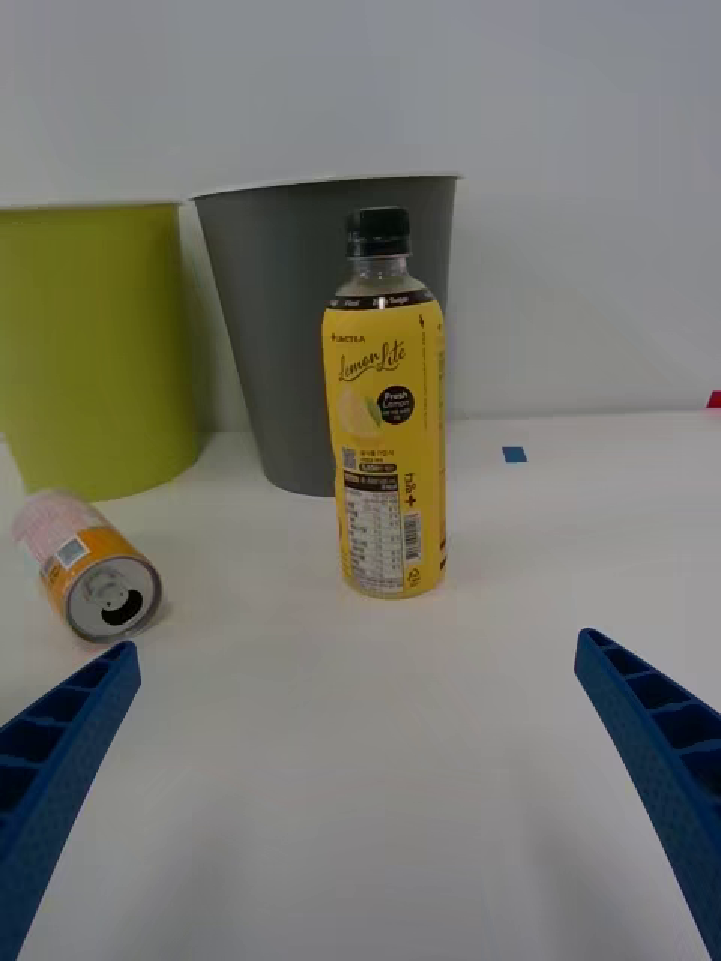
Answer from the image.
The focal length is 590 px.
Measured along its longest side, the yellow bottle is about 20.7 centimeters.
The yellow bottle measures 6.1 centimeters across.
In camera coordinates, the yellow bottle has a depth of 30.0 centimeters.
